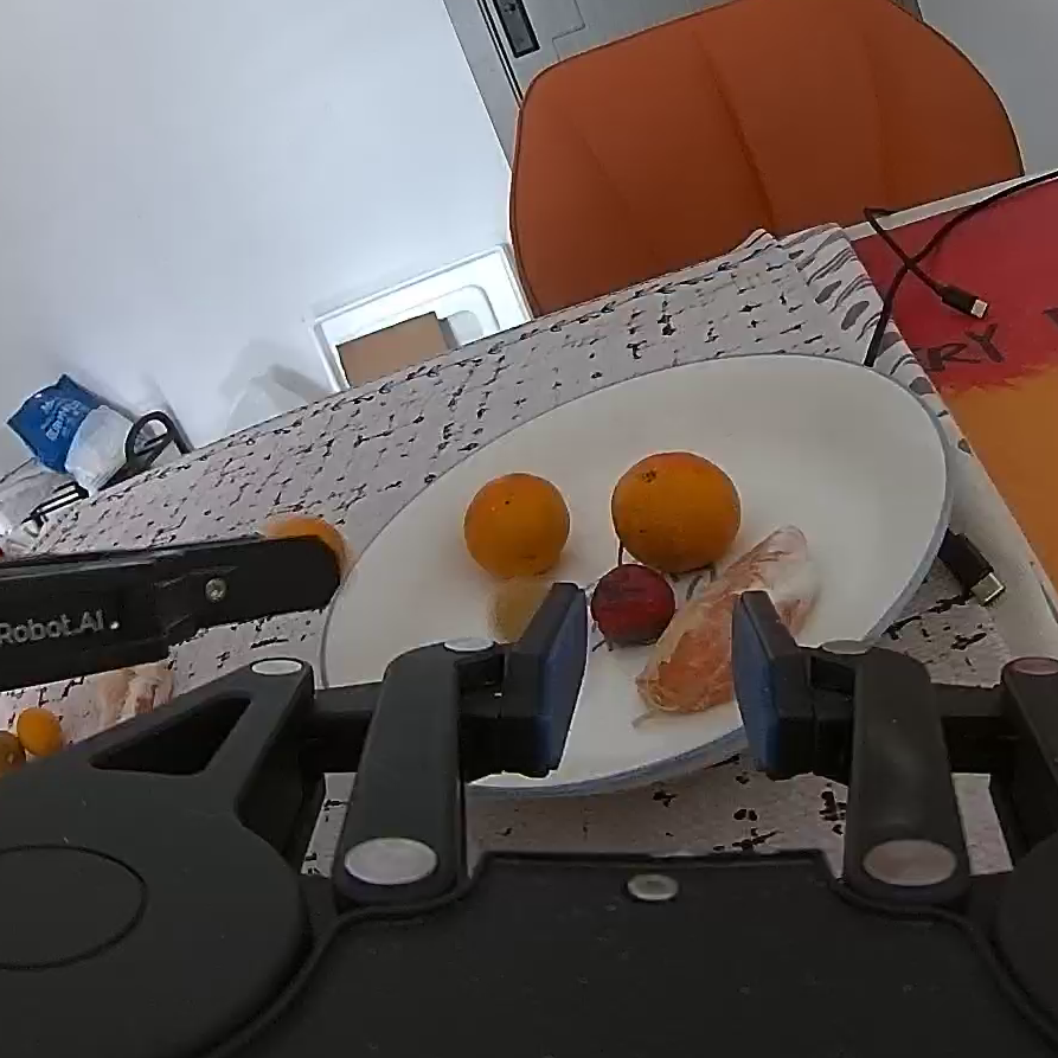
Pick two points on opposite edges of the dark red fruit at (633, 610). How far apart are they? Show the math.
Real size ~ 2.6 cm
Edges: (633, 564), (633, 646)
Apparent size = 646 - 564 = 82 px
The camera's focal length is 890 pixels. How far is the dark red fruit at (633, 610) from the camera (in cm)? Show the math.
Distance from the camera = focal length * real size / apparent size = 890 * 2.6 / 82 = 28.2 cm
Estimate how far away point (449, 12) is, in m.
1.613
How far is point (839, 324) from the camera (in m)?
0.428
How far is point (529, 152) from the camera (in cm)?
78.9
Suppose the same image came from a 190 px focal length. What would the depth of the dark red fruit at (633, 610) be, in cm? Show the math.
Distance from the camera = focal length * real size / apparent size = 190 * 2.6 / 82 = 6.0 cm
